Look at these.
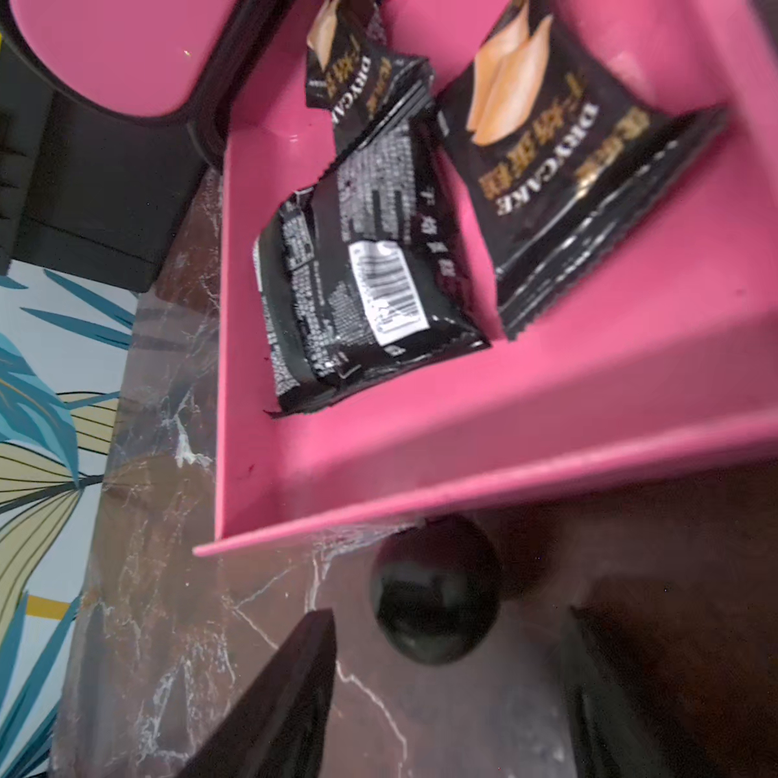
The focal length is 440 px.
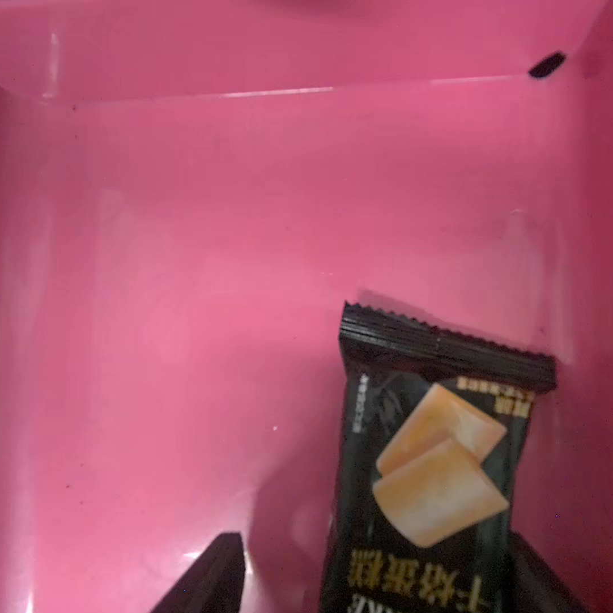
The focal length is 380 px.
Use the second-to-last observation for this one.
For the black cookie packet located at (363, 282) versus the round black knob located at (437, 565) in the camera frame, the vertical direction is up.
